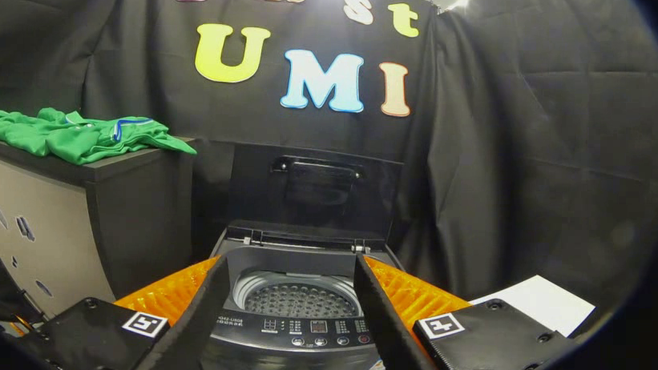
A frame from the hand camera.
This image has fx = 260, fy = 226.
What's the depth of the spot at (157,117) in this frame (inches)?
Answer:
33.7 in
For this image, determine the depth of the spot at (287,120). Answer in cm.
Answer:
102.9 cm
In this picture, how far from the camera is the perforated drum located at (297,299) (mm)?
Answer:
500 mm
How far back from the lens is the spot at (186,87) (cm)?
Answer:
87.4 cm
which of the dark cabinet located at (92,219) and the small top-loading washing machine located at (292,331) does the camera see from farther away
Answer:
The small top-loading washing machine
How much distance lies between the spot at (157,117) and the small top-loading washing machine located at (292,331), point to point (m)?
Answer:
0.993 m
